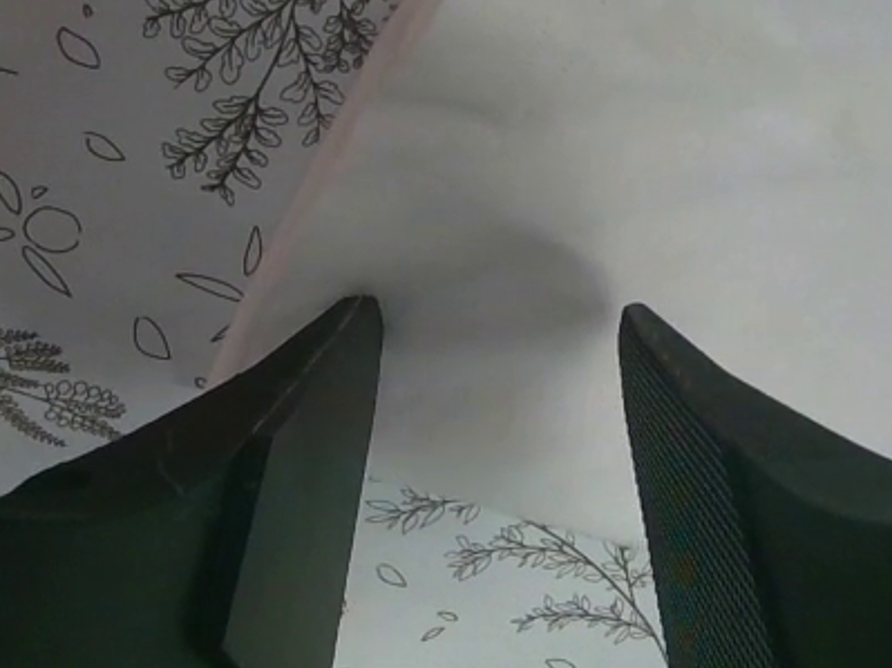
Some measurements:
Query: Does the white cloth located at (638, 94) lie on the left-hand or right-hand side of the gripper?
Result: Right.
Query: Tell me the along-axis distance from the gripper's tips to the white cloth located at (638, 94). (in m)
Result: 0.028 m.
